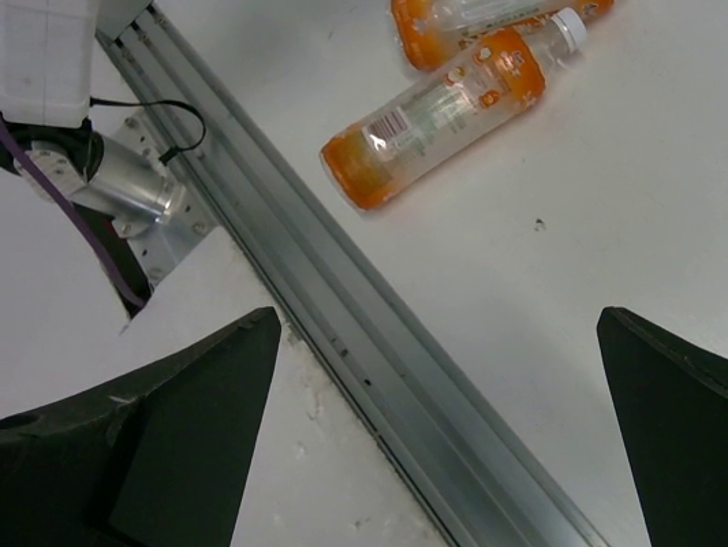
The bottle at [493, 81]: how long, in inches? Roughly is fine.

That's around 9 in.

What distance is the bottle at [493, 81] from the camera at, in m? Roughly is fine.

The bottle at [493, 81] sits about 0.39 m away.

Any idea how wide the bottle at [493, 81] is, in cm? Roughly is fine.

That'd be about 6 cm.

